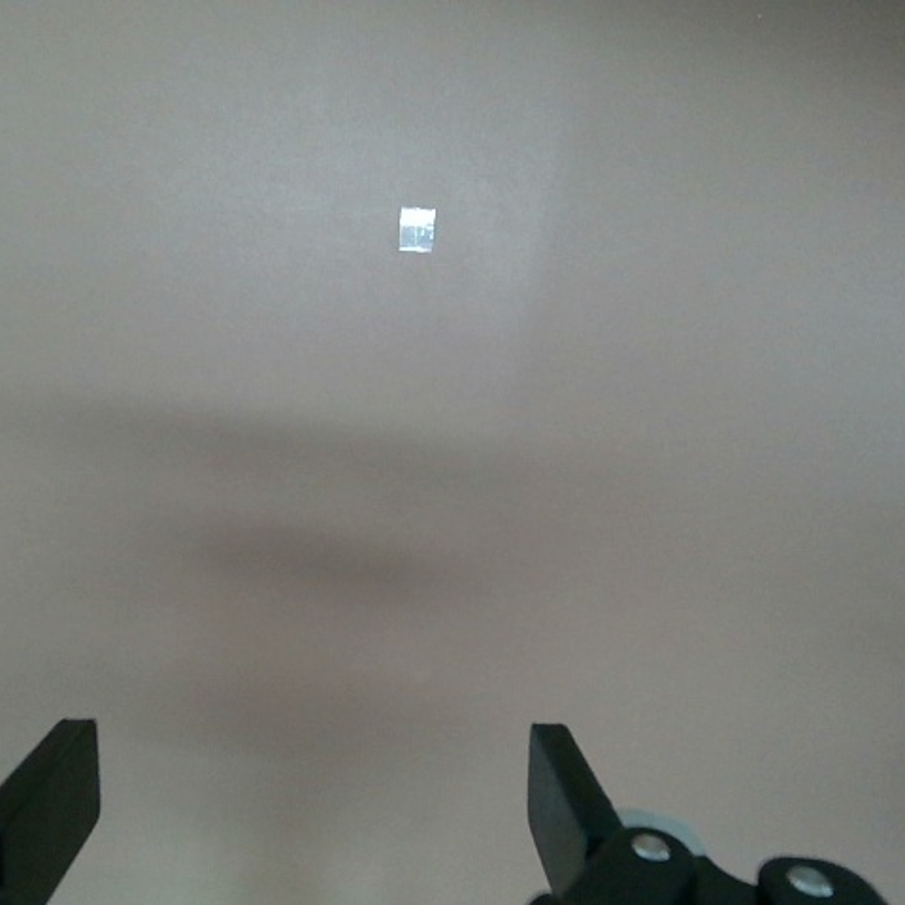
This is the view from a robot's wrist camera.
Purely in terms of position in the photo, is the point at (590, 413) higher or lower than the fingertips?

higher

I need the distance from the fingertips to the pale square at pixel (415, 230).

around 0.424 m

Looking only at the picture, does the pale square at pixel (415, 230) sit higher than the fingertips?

yes

